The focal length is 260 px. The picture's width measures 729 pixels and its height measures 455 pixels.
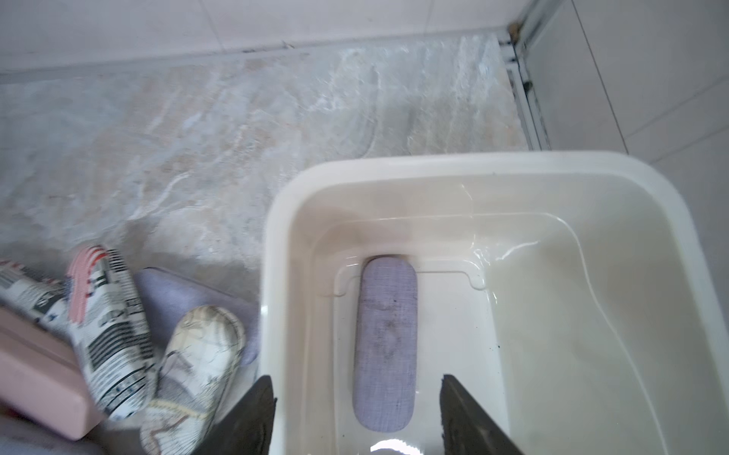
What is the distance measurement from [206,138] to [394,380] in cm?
36.2

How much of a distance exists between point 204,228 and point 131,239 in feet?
0.289

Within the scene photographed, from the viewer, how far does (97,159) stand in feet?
1.109

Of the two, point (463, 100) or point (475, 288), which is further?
point (463, 100)

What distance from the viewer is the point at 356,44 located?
0.382 meters

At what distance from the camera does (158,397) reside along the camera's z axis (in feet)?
0.762

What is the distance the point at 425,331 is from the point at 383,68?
344 mm

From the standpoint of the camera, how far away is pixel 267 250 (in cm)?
13.4

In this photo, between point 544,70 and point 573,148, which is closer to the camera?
point 573,148

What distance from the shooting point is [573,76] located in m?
0.337

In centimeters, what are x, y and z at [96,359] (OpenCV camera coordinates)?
(-22.3, 9.6, 22.1)

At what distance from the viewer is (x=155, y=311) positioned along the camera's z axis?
265 mm

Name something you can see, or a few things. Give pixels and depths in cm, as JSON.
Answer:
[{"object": "storage box", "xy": [473, 161], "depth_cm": 14.7}, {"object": "lavender case", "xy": [386, 343], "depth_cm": 25.3}]

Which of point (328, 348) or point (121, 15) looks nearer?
point (328, 348)

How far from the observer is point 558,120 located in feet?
1.201

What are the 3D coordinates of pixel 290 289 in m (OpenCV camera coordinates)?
(-0.034, 0.025, 0.140)

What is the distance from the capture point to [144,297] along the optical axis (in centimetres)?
26.7

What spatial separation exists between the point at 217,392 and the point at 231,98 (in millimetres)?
343
